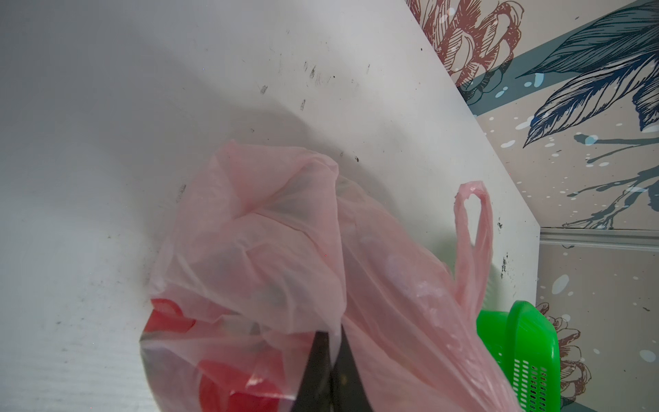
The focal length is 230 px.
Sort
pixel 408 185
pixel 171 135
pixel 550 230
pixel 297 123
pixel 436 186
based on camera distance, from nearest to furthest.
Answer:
pixel 171 135 → pixel 297 123 → pixel 408 185 → pixel 436 186 → pixel 550 230

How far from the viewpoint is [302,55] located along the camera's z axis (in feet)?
0.770

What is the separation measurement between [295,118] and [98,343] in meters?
0.207

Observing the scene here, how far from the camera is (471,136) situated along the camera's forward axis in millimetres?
470

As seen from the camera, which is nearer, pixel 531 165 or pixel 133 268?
pixel 133 268

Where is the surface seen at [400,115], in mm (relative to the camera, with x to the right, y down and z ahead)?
(102, -113, 329)

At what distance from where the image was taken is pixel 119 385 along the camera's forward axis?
0.142m

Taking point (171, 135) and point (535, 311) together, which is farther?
point (535, 311)

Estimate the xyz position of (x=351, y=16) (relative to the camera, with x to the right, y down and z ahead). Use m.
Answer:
(0.028, -0.208, 0.280)

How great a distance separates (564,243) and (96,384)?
42.96 inches

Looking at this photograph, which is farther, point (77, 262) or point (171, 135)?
point (171, 135)

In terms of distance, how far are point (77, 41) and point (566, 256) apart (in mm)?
1113

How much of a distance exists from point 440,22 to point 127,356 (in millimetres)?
528

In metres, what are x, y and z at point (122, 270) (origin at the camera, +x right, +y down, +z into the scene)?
(-0.130, 0.041, 0.145)

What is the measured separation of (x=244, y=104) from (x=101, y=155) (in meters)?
0.101

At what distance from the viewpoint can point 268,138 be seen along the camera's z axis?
20.8 cm

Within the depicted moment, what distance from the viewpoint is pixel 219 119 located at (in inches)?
7.27

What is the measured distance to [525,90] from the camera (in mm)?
425

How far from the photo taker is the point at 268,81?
0.211 metres

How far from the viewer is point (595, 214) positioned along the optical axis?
25.49 inches

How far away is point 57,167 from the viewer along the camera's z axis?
5.16 inches

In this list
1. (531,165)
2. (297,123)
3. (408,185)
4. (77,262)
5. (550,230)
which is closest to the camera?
(77,262)

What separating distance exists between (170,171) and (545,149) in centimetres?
70.6
